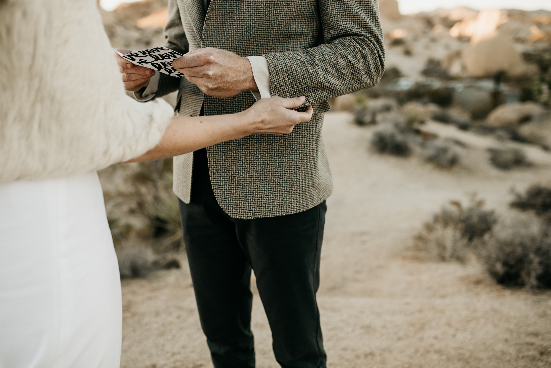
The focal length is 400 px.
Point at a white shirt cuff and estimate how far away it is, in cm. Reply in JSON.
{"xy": [260, 76], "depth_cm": 79.6}
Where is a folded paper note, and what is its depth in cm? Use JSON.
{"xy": [155, 59], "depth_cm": 82.5}
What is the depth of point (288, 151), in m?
0.885
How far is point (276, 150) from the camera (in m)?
0.883
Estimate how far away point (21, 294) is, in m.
0.579
